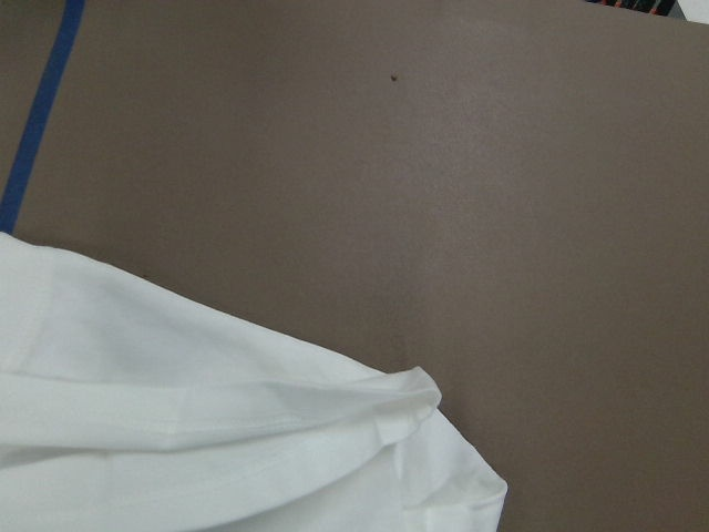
[request] How far is it from the point at (19, 173) over to the point at (516, 287) in cm? Roughly is fine.
[reply] Around 27 centimetres, point to point.
[request] How far is it from the point at (568, 165) over to the point at (271, 178) in cm? Roughly is fine.
[reply] Around 17 centimetres, point to point.
[request] How far is it from the point at (284, 275) over to the point at (388, 34) in cm? Roughly is fine.
[reply] Around 16 centimetres, point to point.
